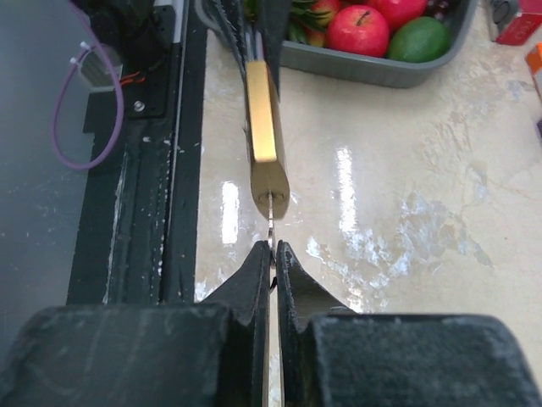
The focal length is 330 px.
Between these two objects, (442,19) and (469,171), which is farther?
(442,19)

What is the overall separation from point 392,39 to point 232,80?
219 millimetres

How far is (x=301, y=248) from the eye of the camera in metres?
0.39

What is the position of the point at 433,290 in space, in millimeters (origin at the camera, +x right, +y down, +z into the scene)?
(172, 90, 366)

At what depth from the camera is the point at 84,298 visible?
0.39 metres

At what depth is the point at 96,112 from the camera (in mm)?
466

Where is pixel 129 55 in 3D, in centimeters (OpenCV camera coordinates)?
(-20.0, -20.7, 44.6)

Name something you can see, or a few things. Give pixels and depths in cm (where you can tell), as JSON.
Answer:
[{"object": "thin silver key", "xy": [271, 216]}, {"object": "grey plastic tray", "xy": [373, 68], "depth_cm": 40.4}]

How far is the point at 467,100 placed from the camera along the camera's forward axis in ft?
1.42

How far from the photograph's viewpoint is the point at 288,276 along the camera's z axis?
0.330ft

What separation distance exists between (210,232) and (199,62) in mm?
263

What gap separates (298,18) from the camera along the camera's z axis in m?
0.43

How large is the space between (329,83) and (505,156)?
241 mm

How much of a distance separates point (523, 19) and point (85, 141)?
59.6 centimetres

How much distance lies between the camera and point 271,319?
0.37 meters

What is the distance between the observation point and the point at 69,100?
479 mm
